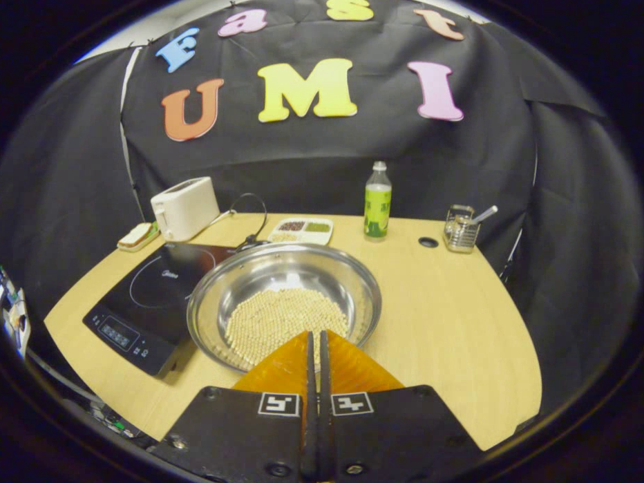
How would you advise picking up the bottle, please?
Please grip it gently around the middle of its body and keep it upright as you lift it.

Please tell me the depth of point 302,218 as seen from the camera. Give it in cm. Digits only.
67.2

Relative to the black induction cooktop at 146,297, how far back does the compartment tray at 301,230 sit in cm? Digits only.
30.6

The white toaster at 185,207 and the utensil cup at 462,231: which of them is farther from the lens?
white toaster

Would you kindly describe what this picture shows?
A gripper with orange fingers reaches over a light wooden table holding a metal bowl of small pale beads or beans, a black cooktop, a bottle and other kitchen items, with colourful letters on a black cloth behind.

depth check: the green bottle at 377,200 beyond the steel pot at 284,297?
Yep.

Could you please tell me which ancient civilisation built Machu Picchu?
Machu Picchu was built by the Inca civilisation in the fifteenth century.

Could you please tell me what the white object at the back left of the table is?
It looks like a white toaster.

